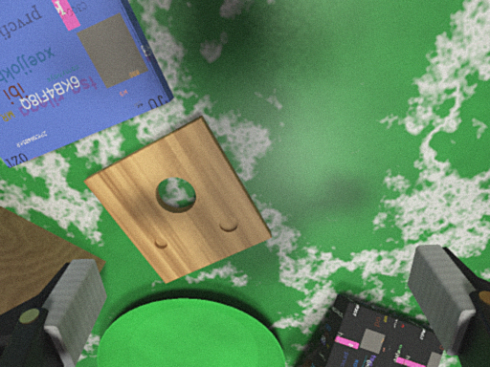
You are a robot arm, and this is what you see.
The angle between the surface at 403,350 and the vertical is 63°.
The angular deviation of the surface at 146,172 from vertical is 90°.
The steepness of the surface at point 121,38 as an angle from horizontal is 0°.
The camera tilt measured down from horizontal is 65°.
